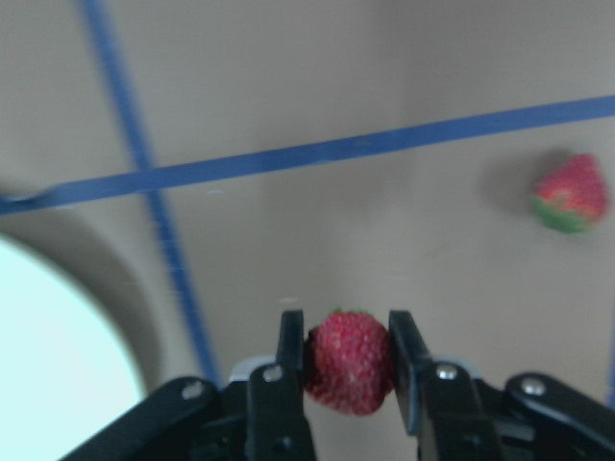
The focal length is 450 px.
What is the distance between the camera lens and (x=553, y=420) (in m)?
0.093

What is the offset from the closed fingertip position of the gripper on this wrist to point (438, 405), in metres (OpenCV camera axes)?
(0.015, 0.000, -0.062)

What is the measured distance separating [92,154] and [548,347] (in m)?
0.261

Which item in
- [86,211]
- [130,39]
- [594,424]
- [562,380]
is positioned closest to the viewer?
[594,424]

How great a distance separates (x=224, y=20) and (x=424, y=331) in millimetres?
184

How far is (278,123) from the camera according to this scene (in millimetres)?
200

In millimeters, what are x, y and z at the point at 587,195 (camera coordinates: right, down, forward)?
(121, -15, 199)

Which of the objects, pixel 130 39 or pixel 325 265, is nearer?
pixel 130 39

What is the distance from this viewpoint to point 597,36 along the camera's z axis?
7.89 inches

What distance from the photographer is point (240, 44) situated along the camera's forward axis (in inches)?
7.35

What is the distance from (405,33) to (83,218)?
0.165 m

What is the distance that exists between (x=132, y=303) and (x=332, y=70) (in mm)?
147

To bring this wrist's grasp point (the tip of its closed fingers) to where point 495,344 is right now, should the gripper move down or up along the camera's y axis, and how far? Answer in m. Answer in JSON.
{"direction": "down", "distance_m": 0.027}

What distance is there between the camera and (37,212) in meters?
0.202

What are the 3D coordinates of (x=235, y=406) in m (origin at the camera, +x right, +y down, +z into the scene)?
(-0.018, 0.041, 0.105)

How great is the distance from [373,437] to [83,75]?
24.7cm

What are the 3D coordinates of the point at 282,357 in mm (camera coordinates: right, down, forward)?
(-9, 35, 123)

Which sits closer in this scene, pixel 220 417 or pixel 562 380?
pixel 220 417

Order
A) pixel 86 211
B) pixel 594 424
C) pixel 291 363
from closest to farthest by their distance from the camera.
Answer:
1. pixel 594 424
2. pixel 291 363
3. pixel 86 211

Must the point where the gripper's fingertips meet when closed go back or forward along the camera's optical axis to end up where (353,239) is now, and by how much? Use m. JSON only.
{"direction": "forward", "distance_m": 0.064}

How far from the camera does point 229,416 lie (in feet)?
0.339

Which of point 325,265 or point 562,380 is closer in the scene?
point 325,265

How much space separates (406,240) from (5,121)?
0.616ft

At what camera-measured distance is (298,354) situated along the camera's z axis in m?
0.126

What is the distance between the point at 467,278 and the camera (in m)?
0.238

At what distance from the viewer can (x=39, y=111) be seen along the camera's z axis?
0.616 feet

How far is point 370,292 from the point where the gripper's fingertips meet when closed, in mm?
79
